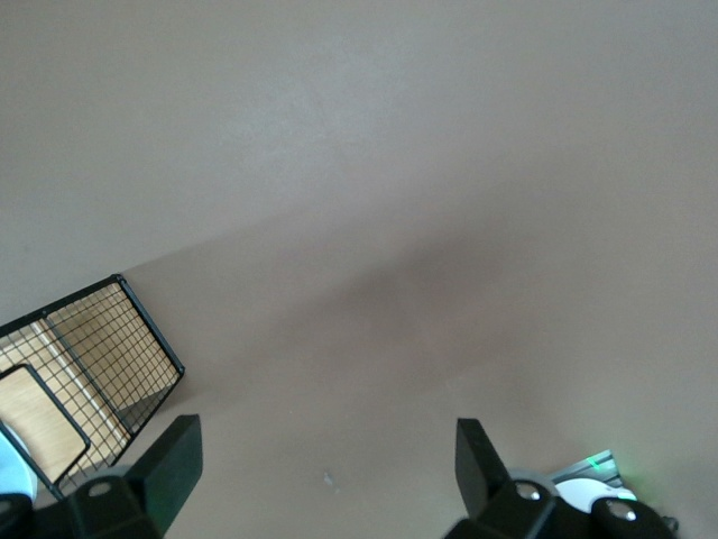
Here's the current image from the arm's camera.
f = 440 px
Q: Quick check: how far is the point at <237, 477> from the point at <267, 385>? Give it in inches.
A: 6.2 inches.
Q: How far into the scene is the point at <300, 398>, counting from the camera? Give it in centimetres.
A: 60.1 centimetres.
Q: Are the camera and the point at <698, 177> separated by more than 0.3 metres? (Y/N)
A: Y.
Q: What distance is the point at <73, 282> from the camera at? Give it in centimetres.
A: 54.7 centimetres.
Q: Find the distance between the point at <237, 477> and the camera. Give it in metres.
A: 0.629 metres.
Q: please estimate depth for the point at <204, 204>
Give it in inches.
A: 20.9 inches.
